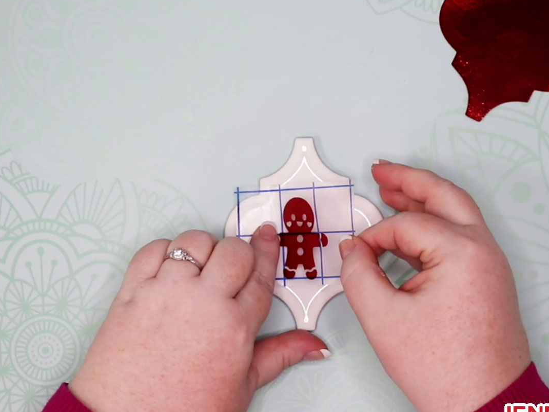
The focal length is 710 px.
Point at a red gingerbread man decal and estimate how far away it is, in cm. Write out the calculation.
Pixel: (300, 238)
Edges: (298, 198), (307, 278)
Size in the image = √((307 − 298)² + (278 − 198)²) = 81 px
Physical size ≈ 4.8 cm
Depth = focal length × physical size ÷ size in the image = 710 × 4.8 ÷ 81 = 42.1 cm
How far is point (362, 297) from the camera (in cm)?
36.6
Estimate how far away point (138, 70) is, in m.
0.436
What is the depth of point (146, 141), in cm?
43.3
